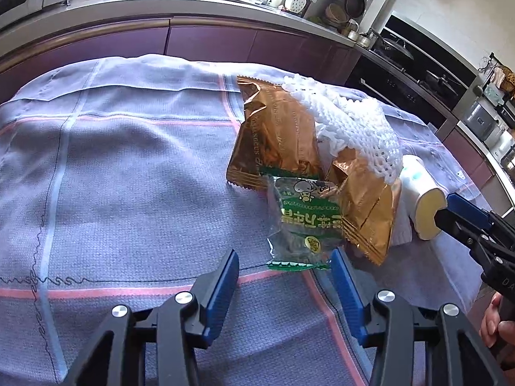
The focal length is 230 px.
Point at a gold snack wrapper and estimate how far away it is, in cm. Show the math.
Pixel: (275, 142)
Opposite edges: (238, 132), (315, 141)
Size in the image = √((315 - 238)² + (141 - 132)²) = 78 px
True size ≈ 5.4 cm
Depth = focal length × true size / size in the image = 230 × 5.4 / 78 = 15.9 cm
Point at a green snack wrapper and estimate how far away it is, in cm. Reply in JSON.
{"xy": [306, 230], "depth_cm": 13.9}
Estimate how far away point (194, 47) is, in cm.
49.4
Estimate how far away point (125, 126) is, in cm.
14.6
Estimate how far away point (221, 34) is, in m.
0.531
